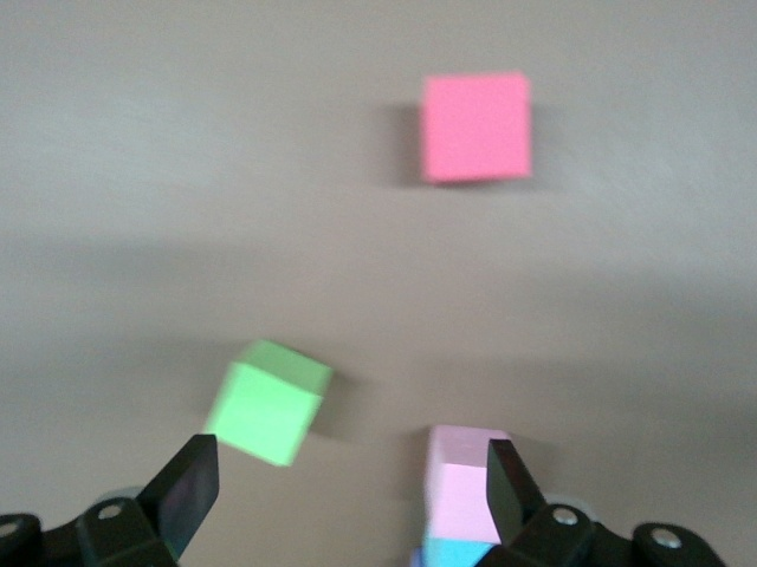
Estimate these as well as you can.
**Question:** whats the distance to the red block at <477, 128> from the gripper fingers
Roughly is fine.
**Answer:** 8 in.

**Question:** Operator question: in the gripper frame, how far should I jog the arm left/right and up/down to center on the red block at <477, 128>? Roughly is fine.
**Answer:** 3 in to the right / 6 in up.

